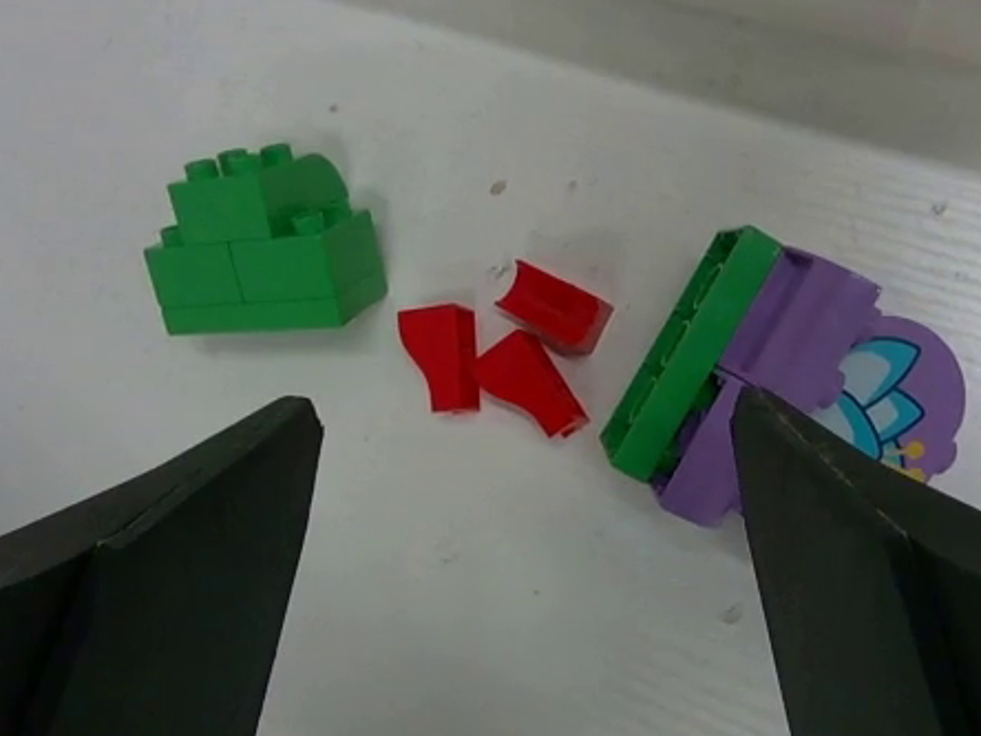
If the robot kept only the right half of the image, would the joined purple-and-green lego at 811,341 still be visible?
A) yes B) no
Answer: A
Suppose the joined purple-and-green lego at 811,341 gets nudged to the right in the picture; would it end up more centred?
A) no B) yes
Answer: A
